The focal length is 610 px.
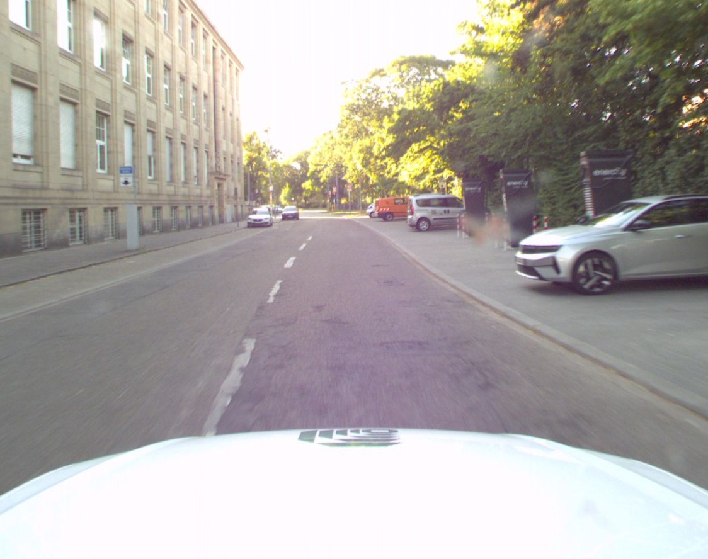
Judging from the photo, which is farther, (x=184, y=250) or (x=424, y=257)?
(x=184, y=250)

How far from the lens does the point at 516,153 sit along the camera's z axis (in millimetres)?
28131

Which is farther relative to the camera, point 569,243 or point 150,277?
point 150,277

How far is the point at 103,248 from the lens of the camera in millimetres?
23610

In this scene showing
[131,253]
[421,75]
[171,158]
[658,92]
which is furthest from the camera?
[421,75]

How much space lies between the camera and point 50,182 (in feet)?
69.9

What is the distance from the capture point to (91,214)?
24505mm

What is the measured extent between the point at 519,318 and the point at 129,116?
26.4m

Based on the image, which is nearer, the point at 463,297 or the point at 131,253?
the point at 463,297

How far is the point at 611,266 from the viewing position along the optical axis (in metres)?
9.50

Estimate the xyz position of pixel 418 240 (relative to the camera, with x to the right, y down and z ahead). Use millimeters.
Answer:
(2639, -1691, 25161)

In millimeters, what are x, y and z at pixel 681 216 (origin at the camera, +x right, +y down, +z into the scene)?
(5271, -1039, 9917)

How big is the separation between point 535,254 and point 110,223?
72.1 ft

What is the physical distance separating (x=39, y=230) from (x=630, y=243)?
61.4ft

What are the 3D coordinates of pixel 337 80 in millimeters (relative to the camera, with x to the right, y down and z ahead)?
(-1931, -22488, 67020)

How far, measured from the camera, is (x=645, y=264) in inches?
374

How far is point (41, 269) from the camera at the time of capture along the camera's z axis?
1585cm

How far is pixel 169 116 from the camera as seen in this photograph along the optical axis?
35.7 metres

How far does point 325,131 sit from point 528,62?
172 feet

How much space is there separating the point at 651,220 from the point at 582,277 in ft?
7.83

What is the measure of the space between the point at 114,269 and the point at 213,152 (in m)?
32.3

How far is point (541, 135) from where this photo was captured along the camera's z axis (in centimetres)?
2438

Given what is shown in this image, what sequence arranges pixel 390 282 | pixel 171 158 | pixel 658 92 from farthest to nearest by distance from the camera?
pixel 171 158 → pixel 658 92 → pixel 390 282
